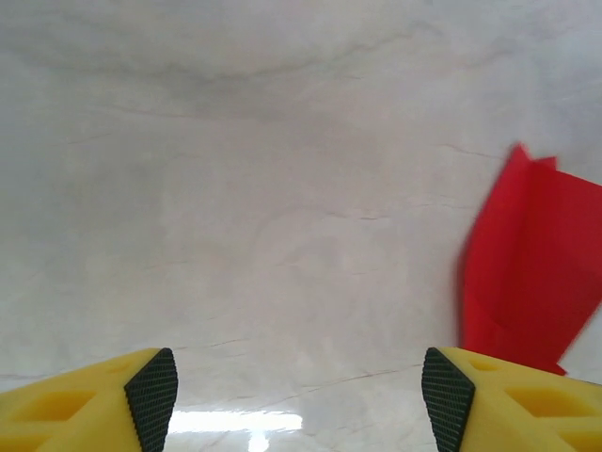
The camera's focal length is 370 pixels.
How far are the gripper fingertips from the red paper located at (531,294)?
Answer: 7.3 inches
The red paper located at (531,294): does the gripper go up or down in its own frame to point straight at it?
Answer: down
